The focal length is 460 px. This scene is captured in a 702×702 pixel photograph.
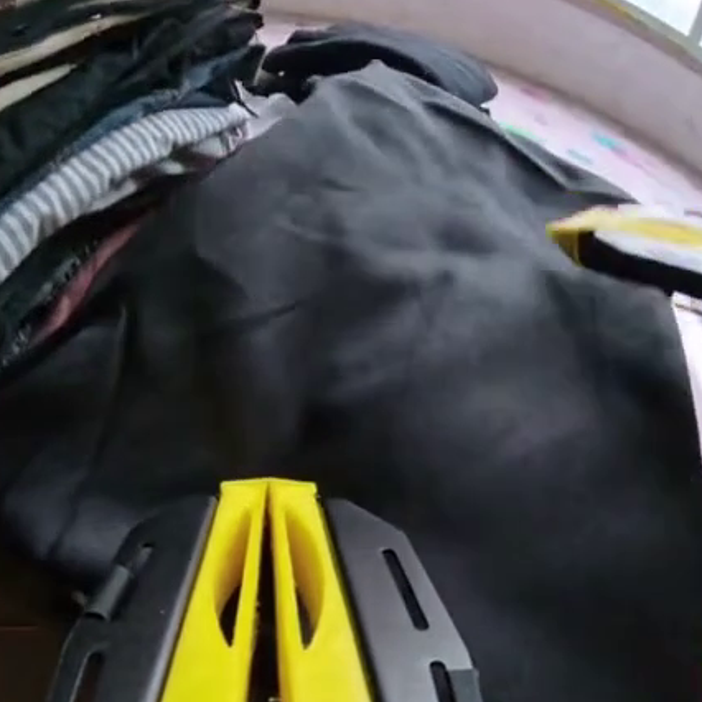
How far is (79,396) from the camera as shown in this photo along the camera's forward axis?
24.7 centimetres

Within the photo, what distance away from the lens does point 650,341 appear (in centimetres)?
31.5

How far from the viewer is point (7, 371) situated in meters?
0.24

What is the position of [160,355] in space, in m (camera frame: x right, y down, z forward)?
(-0.111, -0.001, 0.262)

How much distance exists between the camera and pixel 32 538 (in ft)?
0.68

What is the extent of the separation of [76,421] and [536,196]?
453 millimetres

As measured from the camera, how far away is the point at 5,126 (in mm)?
220

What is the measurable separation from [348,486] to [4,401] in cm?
22.1

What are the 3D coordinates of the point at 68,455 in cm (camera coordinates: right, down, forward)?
(-16.7, 5.5, 23.5)

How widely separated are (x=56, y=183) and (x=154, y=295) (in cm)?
11.0

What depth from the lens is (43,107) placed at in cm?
23.8

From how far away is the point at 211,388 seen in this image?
260 mm

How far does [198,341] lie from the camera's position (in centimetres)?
26.7

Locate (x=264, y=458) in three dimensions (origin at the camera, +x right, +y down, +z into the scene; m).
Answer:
(-0.048, 0.059, 0.250)

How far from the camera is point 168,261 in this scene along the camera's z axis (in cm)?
27.8

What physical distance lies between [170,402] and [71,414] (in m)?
0.06
